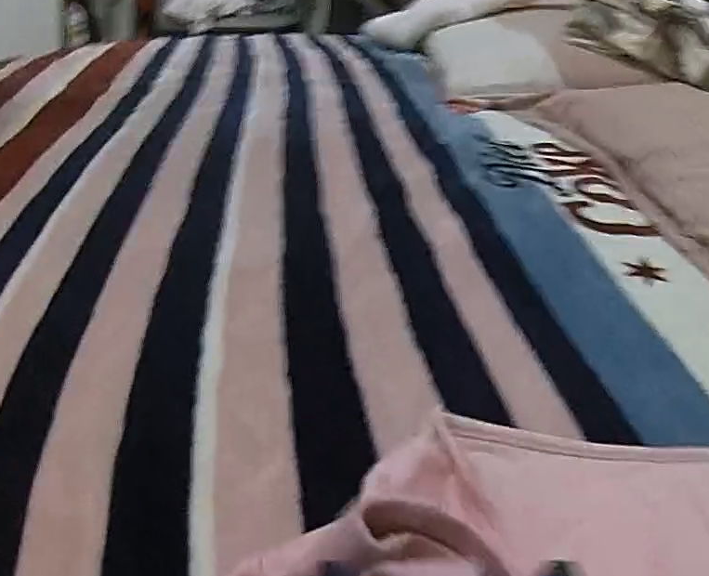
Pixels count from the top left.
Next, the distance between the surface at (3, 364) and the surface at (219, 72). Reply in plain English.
It comes to 65.2cm.
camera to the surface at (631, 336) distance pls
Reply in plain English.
It's roughly 31.5cm from the lens.
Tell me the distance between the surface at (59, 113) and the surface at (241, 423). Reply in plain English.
About 58.3cm apart.
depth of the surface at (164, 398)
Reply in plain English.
Somewhere near 23.8cm.
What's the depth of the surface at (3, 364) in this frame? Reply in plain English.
About 24.7cm.
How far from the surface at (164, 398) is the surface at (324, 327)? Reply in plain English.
Straight line: 9.1cm.
